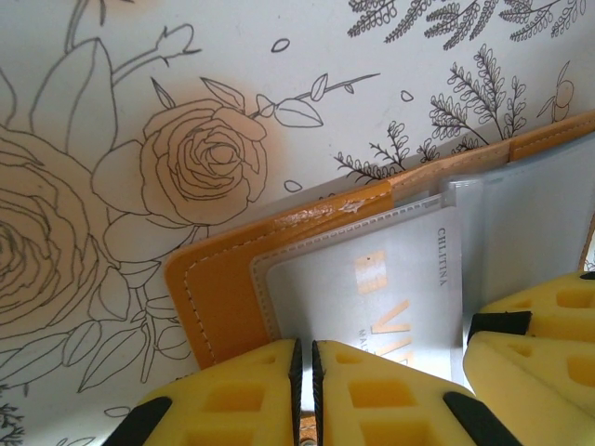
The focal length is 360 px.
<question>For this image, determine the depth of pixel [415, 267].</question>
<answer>98 mm or so.</answer>
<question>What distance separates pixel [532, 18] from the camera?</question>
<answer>I'd estimate 103 mm.</answer>
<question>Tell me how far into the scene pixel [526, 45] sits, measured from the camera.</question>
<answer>Maybe 105 mm.</answer>
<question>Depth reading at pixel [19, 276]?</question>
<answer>Somewhere near 65 mm.</answer>
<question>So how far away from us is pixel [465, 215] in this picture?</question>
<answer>It's about 101 mm away.</answer>
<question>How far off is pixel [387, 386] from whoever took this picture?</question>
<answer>The depth is 69 mm.</answer>
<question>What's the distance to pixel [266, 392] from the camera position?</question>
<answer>Close to 67 mm.</answer>
